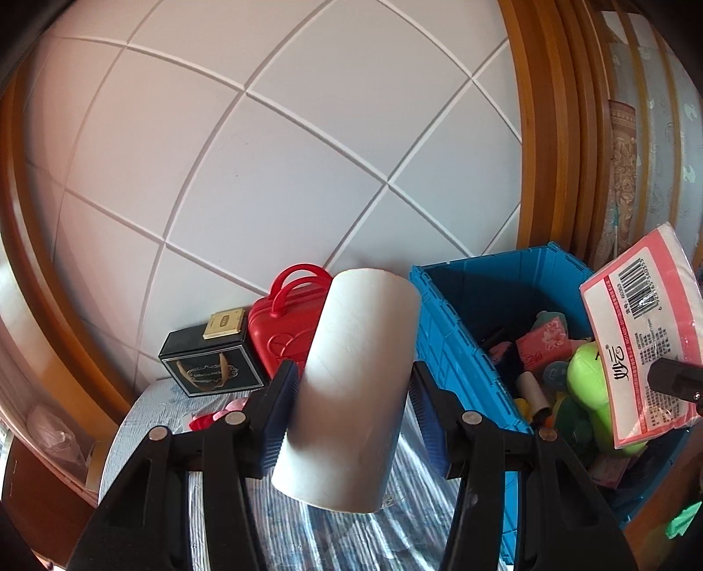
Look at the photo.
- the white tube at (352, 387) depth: 91 millimeters
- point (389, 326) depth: 105 millimeters
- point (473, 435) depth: 66 millimeters
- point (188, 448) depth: 62 millimeters
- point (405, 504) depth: 396 millimeters
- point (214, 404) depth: 653 millimeters
